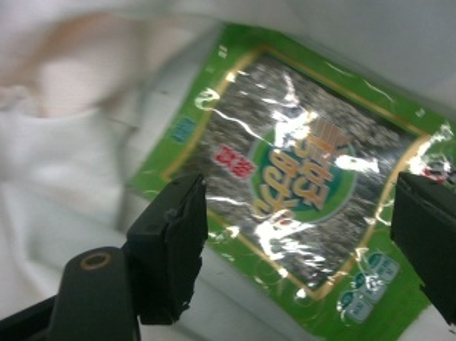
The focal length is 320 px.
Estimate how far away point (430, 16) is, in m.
0.122
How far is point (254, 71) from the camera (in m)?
0.158
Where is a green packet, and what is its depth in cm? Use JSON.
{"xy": [300, 138], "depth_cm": 14.9}
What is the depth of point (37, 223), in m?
0.135
